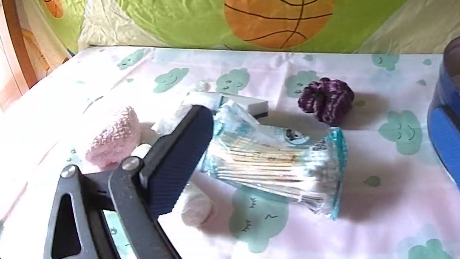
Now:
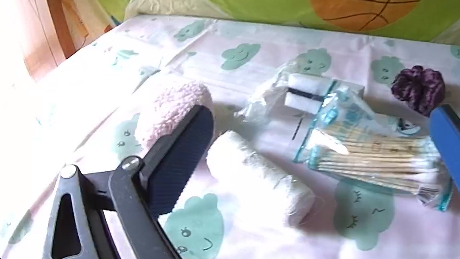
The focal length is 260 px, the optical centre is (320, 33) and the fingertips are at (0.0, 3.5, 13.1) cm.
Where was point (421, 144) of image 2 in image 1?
[305, 153]
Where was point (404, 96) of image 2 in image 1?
[308, 108]
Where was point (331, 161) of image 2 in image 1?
[225, 169]
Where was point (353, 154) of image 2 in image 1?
[237, 162]
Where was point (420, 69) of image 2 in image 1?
[326, 80]
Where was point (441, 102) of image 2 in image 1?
[348, 112]
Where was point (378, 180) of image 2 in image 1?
[263, 187]
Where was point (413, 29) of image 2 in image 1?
[333, 42]
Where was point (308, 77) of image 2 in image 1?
[210, 95]
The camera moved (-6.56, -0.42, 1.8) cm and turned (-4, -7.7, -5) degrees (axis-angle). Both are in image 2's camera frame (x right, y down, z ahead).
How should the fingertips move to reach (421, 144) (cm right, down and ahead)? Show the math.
In image 1: (305, 153)
Lens distortion: too large to triangulate
Estimated depth ≈ 16.1 cm
Right of the camera ≈ 7.1 cm
Down from the camera ≈ 7.8 cm
Offset = (right, down, depth) − fingertips = (7.1, 7.8, 16.1) − (0.0, 3.5, 13.1) = (7.1, 4.3, 3.0) cm
If I closed now, would that point be between the fingertips? no
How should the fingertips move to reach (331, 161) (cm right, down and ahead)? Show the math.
In image 1: (225, 169)
Lens distortion: too large to triangulate
Estimated depth ≈ 17.0 cm
Right of the camera ≈ 0.8 cm
Down from the camera ≈ 9.1 cm
Offset = (right, down, depth) − fingertips = (0.8, 9.1, 17.0) − (0.0, 3.5, 13.1) = (0.8, 5.6, 3.9) cm
If I closed now, would that point be between the fingertips? no
